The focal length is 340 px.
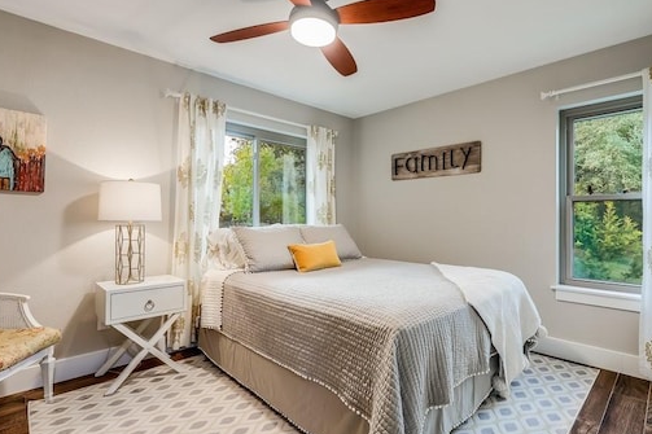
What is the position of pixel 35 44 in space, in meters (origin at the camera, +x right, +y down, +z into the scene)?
(-1.93, -1.15, 2.50)

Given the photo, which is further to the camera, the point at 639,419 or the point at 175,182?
the point at 175,182

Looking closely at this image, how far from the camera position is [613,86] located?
2.42 metres

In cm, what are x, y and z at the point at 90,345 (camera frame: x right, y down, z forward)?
(-171, 94, 268)

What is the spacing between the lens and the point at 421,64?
2.89 metres

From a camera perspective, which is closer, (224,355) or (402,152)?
(224,355)

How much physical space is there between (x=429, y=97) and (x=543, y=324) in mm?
2477

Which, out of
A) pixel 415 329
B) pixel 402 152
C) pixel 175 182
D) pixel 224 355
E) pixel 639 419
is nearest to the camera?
pixel 415 329

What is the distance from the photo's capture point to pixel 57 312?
2551 millimetres

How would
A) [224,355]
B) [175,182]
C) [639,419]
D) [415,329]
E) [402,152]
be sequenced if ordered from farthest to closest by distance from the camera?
[402,152]
[175,182]
[224,355]
[639,419]
[415,329]

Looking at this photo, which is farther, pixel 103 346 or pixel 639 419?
pixel 103 346

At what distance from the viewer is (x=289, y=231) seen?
313 centimetres

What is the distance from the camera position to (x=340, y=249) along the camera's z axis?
10.8 ft

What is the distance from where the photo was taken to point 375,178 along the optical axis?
425cm

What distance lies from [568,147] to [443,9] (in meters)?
1.61

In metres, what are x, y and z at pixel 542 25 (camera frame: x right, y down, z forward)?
(1.49, -1.31, 2.24)

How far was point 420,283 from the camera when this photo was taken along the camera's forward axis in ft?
6.77

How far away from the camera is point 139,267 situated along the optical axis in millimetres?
2757

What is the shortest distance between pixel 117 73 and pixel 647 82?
12.7ft

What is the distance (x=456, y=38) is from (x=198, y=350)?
3.25m

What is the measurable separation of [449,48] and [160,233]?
9.08ft

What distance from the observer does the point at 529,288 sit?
2824mm

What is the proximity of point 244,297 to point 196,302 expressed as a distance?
906 millimetres
